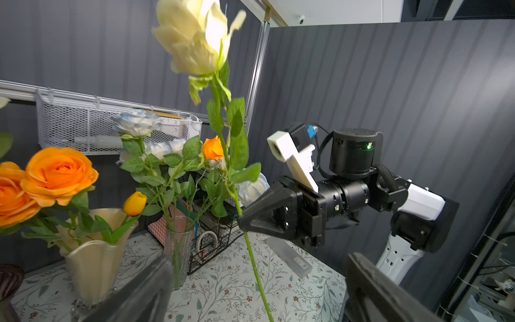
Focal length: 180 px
Report the distance the lone orange rose seen at [213, 147] lies ahead of the fingertips along the gripper's heading. Measure in mm. Return JSON. -> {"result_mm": 361}
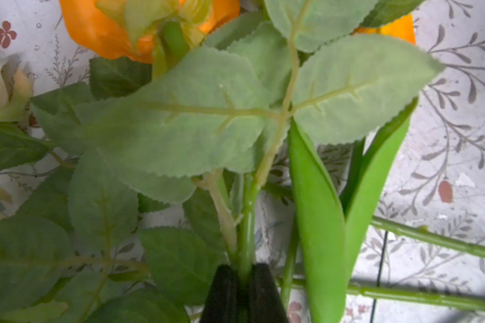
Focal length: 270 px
Report the distance the pale leaves lies ahead of the fingertips along the gripper's heading. Measure in mm. Return JSON. -> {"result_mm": 25}
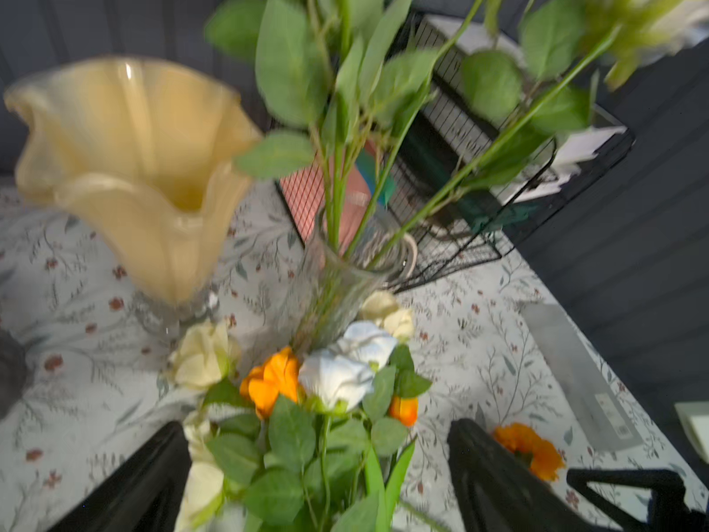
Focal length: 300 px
Report the distance the cream-yellow wavy-rimmed vase seen at [130, 152] lies ahead of the fingertips along the gripper's heading. Measure in mm. Return JSON. -> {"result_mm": 184}
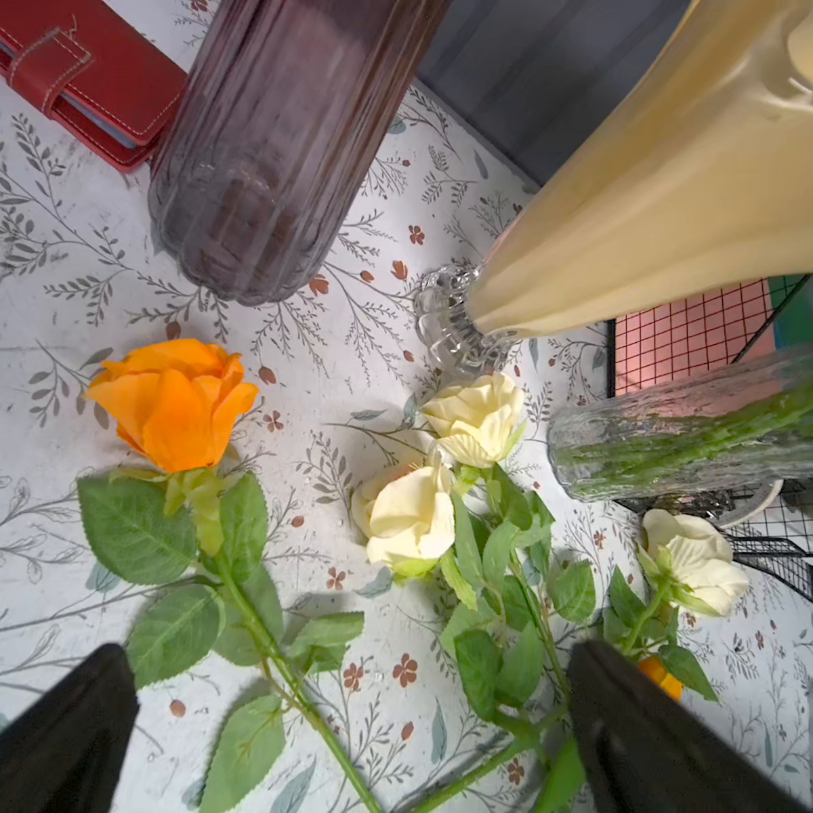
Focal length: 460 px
Report the distance the red wallet seen at [91, 62] lies ahead of the fingertips along the gripper's heading. Measure in mm. Return JSON. -> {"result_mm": 226}
